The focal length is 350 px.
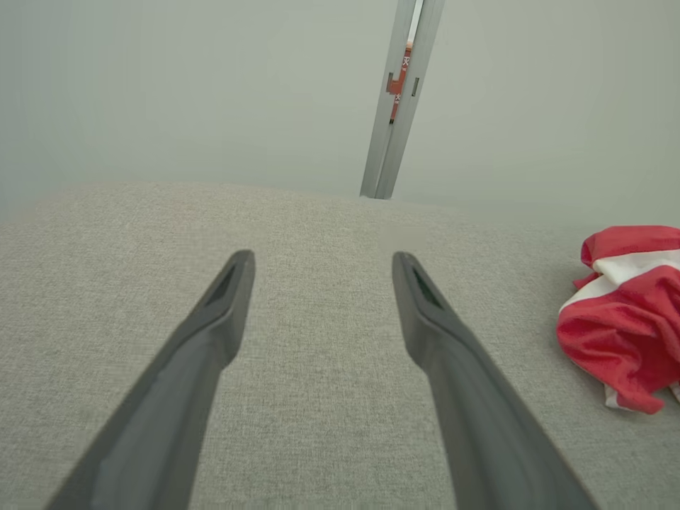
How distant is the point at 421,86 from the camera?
689mm

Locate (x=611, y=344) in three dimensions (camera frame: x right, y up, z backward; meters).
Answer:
(0.184, -0.061, -0.247)

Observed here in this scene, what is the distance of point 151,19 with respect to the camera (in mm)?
572

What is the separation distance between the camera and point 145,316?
0.24 m

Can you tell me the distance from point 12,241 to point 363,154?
2.029 ft

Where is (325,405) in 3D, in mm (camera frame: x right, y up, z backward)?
(-9, -89, -209)

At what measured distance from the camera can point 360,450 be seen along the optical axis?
0.19 m

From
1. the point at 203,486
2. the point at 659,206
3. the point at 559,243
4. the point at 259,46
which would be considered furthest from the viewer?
the point at 659,206

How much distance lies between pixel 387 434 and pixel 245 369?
0.305 ft

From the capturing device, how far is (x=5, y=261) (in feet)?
0.87

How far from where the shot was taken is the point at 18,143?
0.66 metres

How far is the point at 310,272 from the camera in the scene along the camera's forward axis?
1.001 feet

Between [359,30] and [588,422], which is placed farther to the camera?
[359,30]

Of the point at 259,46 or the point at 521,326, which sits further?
the point at 259,46

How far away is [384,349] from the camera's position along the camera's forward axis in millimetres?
248

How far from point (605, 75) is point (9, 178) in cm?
129.2

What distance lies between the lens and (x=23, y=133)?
0.65m

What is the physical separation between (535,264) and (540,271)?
0.045 feet

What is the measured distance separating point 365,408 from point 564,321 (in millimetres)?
161

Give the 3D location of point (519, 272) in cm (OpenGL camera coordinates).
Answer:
(17.8, -1.7, -35.9)

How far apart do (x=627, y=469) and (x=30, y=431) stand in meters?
0.34

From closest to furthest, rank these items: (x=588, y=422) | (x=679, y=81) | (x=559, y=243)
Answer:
(x=588, y=422) → (x=559, y=243) → (x=679, y=81)

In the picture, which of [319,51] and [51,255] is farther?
[319,51]
